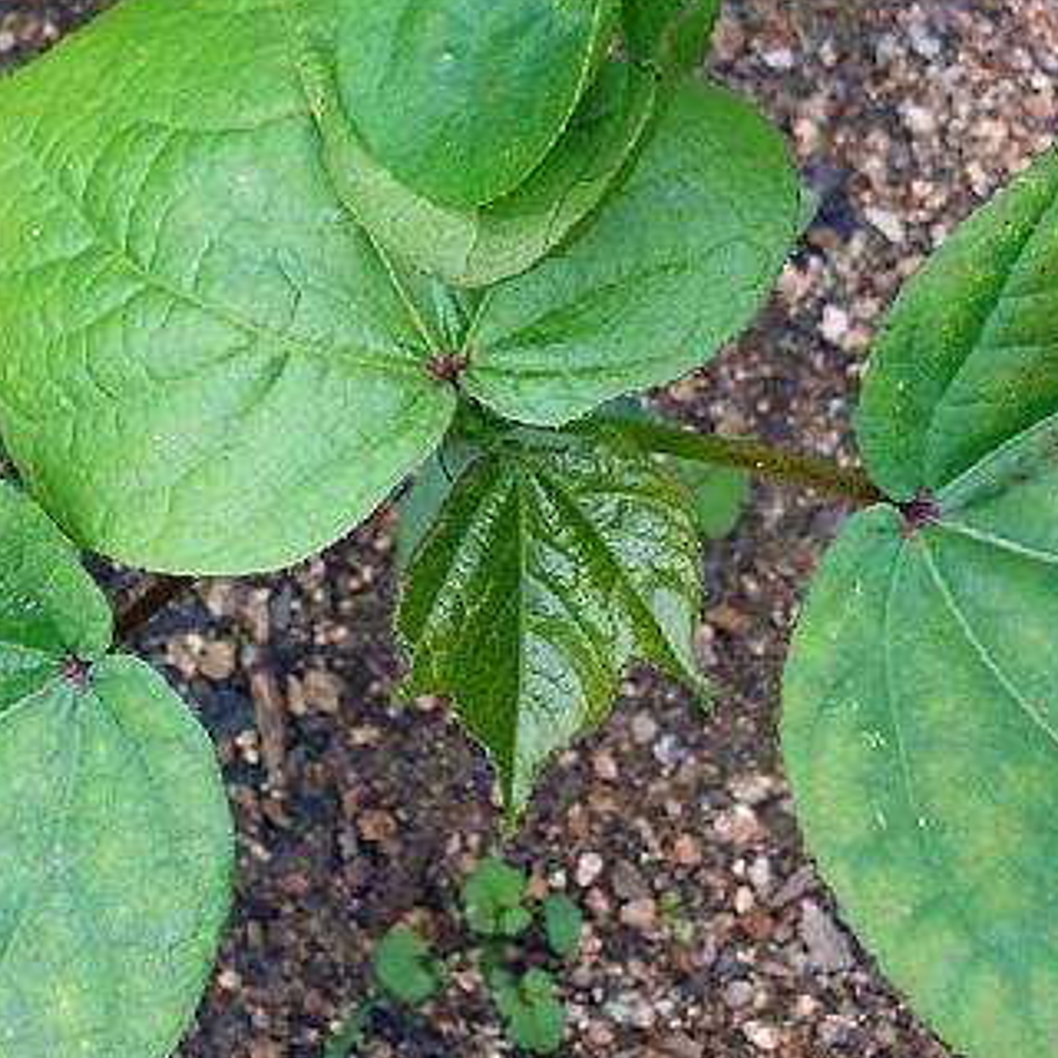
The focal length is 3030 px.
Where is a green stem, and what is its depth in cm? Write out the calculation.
Position in the image: (742, 457)
Edge pixels: (570, 424), (897, 500)
Apparent span = sqrt((897 - 570)^2 + (500 - 424)^2) = 336 px
Real span ≈ 1.8 cm
Distance = focal length * real span / apparent span = 3030 * 1.8 / 336 = 16.2 cm
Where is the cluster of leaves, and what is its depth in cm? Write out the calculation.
Position in the image: (494, 963)
Edge pixels: (381, 943), (573, 953)
Apparent span = sqrt((573 - 381)^2 + (953 - 943)^2) = 192 px
Real span ≈ 1.3 cm
Distance = focal length * real span / apparent span = 3030 * 1.3 / 192 = 20.5 cm
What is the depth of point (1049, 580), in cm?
15.5
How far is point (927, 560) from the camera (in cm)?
15.5
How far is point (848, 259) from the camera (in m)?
0.220
